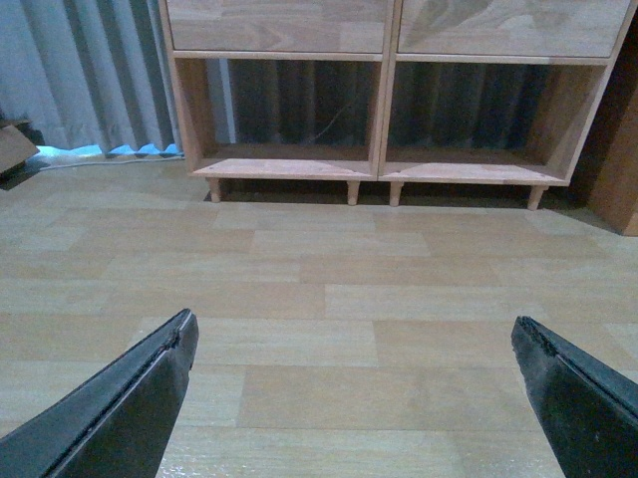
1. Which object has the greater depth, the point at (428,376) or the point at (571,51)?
The point at (571,51) is the farther one.
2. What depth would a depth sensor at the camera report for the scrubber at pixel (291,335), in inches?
I don't see any scrubber in this image.
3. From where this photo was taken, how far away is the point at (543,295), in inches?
It's 36.6 inches away.
